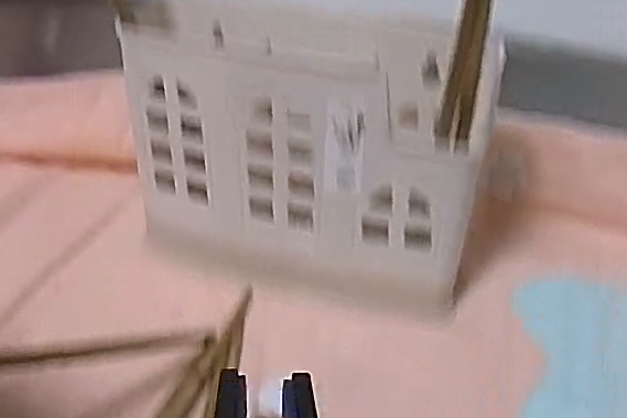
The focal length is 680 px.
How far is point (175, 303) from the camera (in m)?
0.375
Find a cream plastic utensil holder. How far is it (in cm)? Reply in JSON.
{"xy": [284, 131], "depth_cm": 32.5}
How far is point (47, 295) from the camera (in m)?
0.379
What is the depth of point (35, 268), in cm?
39.9
